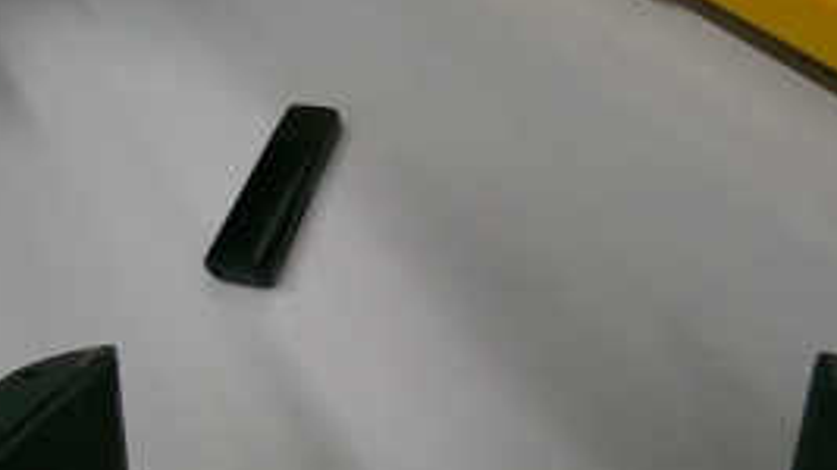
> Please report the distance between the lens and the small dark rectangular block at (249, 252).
17.0 centimeters
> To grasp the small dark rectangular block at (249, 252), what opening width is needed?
1.8 centimeters
